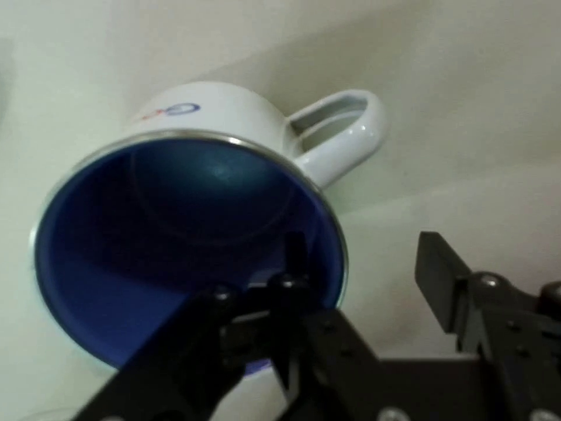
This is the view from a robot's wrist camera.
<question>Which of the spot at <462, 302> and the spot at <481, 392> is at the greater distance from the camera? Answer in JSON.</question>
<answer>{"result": "spot at <462, 302>"}</answer>
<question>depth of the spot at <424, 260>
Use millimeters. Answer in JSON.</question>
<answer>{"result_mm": 159}</answer>
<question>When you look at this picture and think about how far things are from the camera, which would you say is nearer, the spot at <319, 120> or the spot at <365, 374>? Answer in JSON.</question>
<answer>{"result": "spot at <365, 374>"}</answer>
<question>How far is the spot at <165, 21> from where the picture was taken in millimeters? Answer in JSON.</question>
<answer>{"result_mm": 174}</answer>
